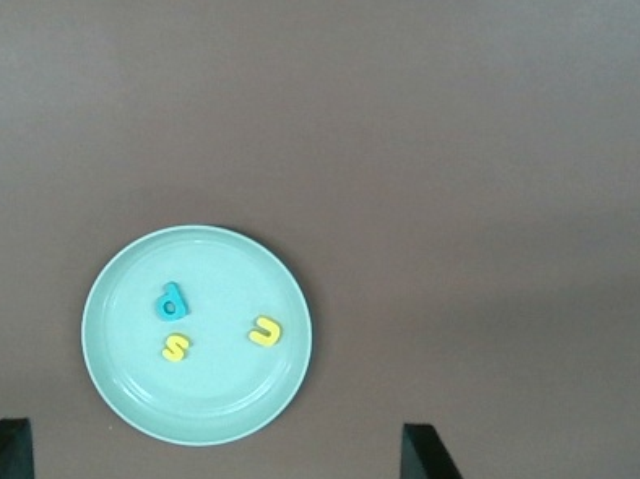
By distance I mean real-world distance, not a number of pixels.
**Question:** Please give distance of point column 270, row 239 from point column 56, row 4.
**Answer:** 0.272 m

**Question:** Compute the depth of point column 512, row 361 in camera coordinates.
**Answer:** 0.591 m

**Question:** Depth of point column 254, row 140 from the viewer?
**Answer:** 0.537 m

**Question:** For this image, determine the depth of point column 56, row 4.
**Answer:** 0.503 m

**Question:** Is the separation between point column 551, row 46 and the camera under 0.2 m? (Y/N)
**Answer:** N

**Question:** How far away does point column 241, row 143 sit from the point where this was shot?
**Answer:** 0.537 m

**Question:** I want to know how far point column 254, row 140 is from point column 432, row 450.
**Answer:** 0.429 m

